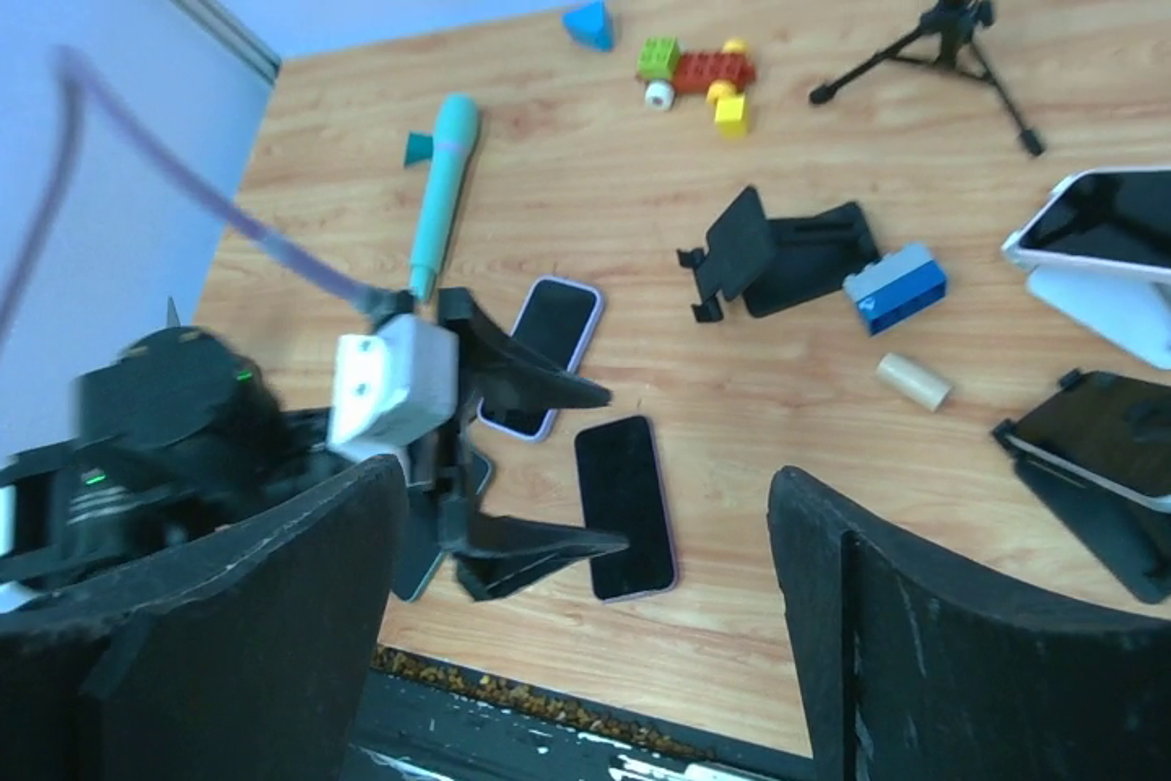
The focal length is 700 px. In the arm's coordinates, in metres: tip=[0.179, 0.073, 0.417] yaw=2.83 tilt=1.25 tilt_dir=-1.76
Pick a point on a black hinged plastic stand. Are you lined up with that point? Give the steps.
Black hinged plastic stand: pixel (763, 244)
Spot straight below the gripper: (806, 590)
Offset right in the image ≈ 0.003 m
Offset up in the image ≈ 0.238 m
Image right, in the arm's axes = (cos(yaw), sin(yaw)) = (cos(2.83), sin(2.83)) = (-0.952, 0.307)
Image up, in the arm's axes = (-sin(yaw), cos(yaw)) = (-0.307, -0.952)
Move = offset right · image right + offset up · image up = 0.003 · (-0.952, 0.307) + 0.238 · (-0.307, -0.952) = (-0.076, -0.226) m
Target = tip + move = (0.179, 0.073) + (-0.076, -0.226) = (0.103, -0.153) m
Length of the move = √((-0.076)² + (-0.226)²) = 0.238 m
Lined up (within 0.02 m)? 0.238 ≥ 0.02, so no
